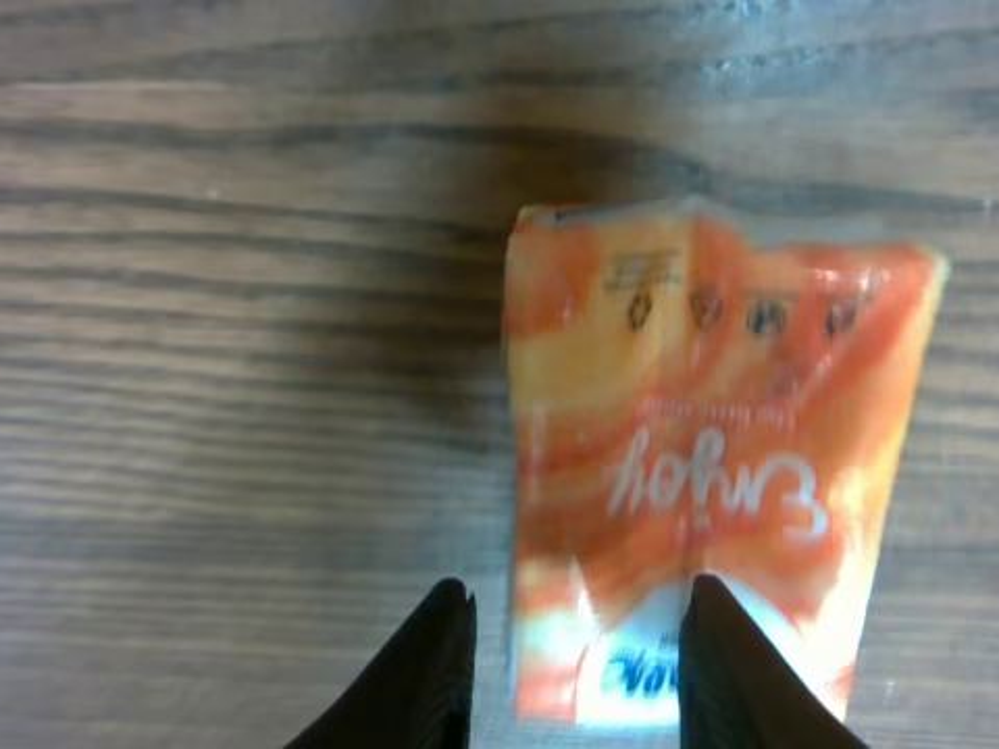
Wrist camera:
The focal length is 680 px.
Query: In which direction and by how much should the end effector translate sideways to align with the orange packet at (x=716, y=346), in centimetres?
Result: 1.9 right
